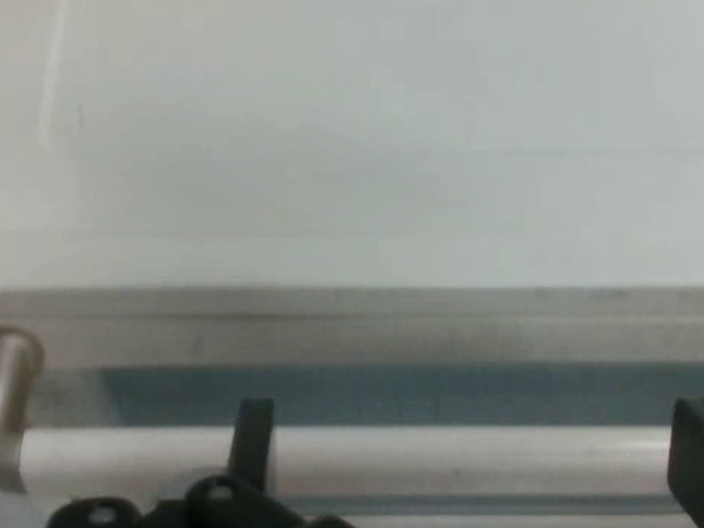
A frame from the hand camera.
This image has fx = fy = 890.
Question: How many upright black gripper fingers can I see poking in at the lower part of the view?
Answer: Two

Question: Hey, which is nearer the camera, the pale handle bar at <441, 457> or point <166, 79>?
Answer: The pale handle bar at <441, 457>

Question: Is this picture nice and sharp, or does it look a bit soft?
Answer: The picture looks rather soft and blurry, without much crisp detail.

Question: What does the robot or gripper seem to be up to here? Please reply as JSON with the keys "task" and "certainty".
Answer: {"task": "possibly reaching for or gripping a pale horizontal bar that looks like a handle", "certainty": "low"}

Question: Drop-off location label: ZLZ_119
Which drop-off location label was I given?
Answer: The drop-off location label is ZLZ_119.

